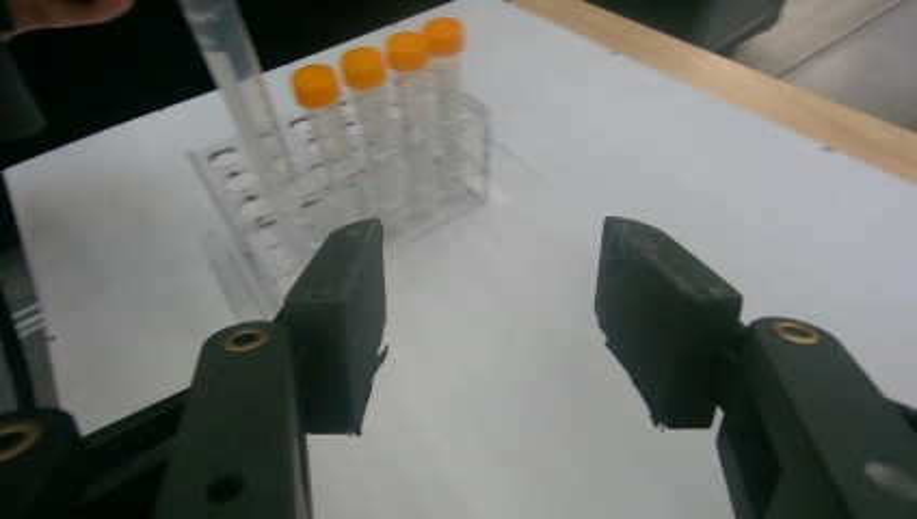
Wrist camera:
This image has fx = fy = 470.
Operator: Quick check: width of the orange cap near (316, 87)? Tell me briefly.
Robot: Looks like 2 cm.
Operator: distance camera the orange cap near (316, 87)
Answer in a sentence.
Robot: It's 21 cm away.
